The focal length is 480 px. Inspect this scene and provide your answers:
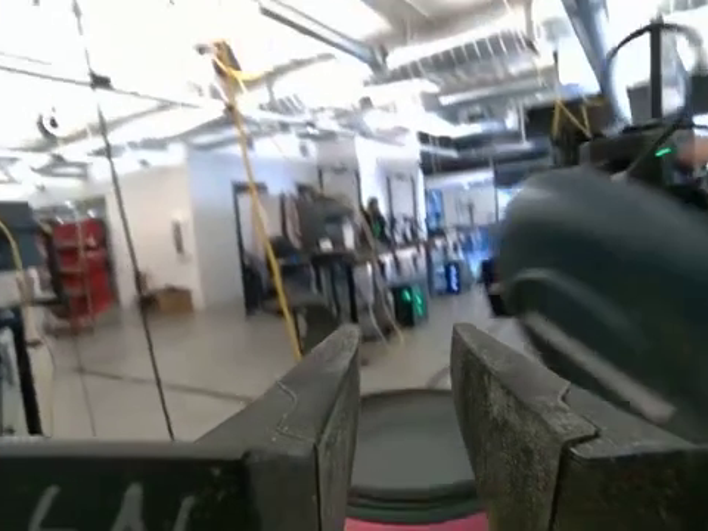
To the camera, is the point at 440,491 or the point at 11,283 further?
the point at 11,283

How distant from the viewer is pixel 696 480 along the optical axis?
37 millimetres

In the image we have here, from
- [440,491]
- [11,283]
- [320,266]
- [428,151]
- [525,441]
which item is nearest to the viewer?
[525,441]

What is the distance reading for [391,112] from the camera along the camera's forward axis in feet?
18.767

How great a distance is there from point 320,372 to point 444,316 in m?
5.095

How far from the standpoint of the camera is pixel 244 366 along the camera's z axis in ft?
13.030

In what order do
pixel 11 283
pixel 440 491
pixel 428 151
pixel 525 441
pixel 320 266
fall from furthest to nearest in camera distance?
pixel 428 151
pixel 320 266
pixel 11 283
pixel 440 491
pixel 525 441

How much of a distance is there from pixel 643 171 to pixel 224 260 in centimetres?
589.8

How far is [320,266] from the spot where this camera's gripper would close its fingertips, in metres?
4.391

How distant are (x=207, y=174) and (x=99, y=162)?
1250 mm

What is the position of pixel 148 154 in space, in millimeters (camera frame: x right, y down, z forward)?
(-2572, -1392, 6006)

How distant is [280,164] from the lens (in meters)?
5.785

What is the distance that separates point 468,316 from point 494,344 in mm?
5014

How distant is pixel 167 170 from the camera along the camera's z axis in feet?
19.661

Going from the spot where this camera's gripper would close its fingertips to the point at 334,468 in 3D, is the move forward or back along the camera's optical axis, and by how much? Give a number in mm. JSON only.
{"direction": "back", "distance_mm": 36}

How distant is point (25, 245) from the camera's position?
98.02 inches

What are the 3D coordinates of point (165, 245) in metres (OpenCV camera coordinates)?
(-2.340, -0.246, 5.980)

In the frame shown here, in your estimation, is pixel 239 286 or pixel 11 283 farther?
pixel 239 286

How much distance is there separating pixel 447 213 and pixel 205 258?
3024 mm

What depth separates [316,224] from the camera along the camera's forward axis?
4685 millimetres

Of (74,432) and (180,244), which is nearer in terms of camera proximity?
(74,432)

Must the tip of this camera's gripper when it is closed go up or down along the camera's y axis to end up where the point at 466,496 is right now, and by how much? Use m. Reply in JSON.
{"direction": "down", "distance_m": 0.143}

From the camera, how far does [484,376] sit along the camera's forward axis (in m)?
0.082

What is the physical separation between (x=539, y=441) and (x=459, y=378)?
3.4 centimetres

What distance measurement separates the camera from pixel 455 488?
335 millimetres

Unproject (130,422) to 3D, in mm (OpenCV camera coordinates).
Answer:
(-1423, 1003, 3040)

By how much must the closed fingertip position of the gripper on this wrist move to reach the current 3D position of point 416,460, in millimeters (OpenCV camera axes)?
(39, 138, 274)
